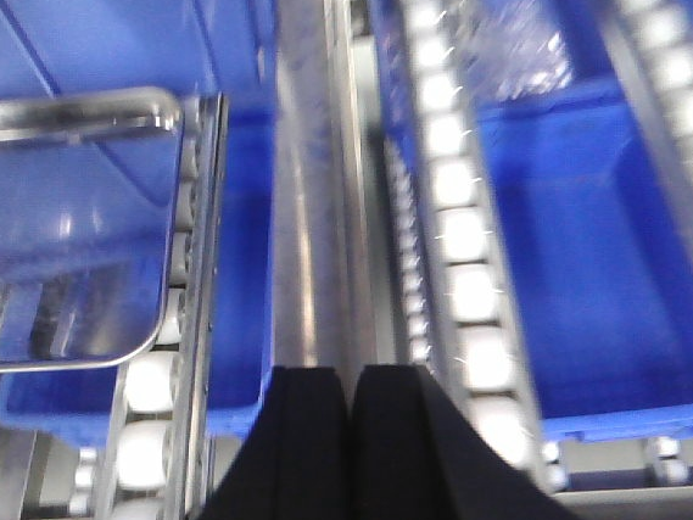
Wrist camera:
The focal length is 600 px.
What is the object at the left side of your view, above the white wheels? It is a shiny silver metal tray.
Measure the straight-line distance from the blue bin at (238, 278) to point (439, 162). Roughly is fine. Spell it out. Twenty-two inches
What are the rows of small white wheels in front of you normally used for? They let bins or trays roll along easily.
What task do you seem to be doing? Handling trays and bins on a roller rack
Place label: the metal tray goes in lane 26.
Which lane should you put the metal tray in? The metal tray should go in lane 26.
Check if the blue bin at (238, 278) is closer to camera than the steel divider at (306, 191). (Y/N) N
